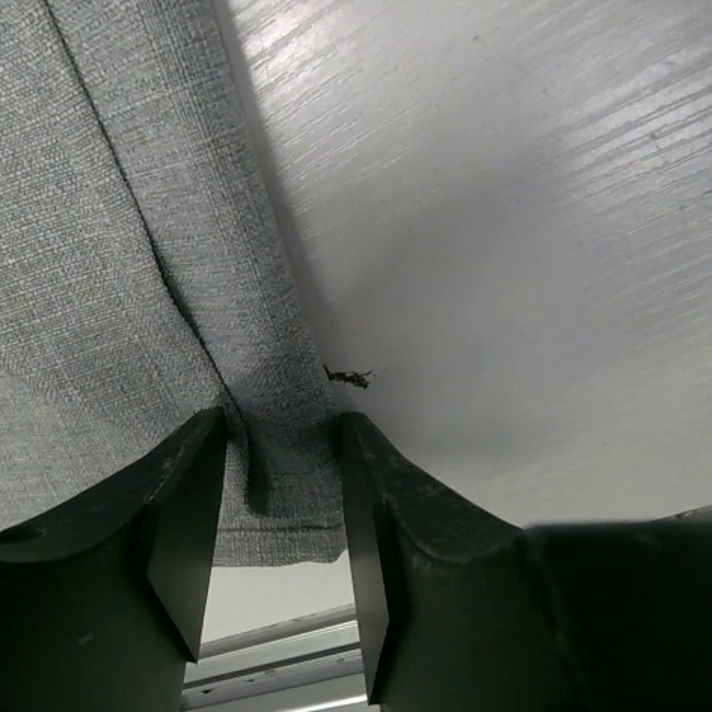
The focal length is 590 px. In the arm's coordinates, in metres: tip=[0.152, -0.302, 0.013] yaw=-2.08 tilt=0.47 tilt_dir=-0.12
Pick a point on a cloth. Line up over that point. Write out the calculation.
Cloth: at (56, 278)
Where the gripper would land: (281, 422)
Error right in the picture ≈ -0.054 m
Error up in the picture ≈ 0.037 m
Picture right, in the arm's axes = (cos(yaw), sin(yaw)) = (cos(-2.08), sin(-2.08)) = (-0.487, -0.873)
Picture up, in the arm's axes = (-sin(yaw), cos(yaw)) = (0.873, -0.487)
Move = error right × picture right + error up × picture up = -0.054 × (-0.487, -0.873) + 0.037 × (0.873, -0.487) = (0.059, 0.029) m
New position = tip + move = (0.152, -0.302) + (0.059, 0.029) = (0.211, -0.273) m
Length of the move = √(0.059² + 0.029²) = 0.066 m
Lined up before the move (within 0.02 m)? 0.066 ≥ 0.02, so no
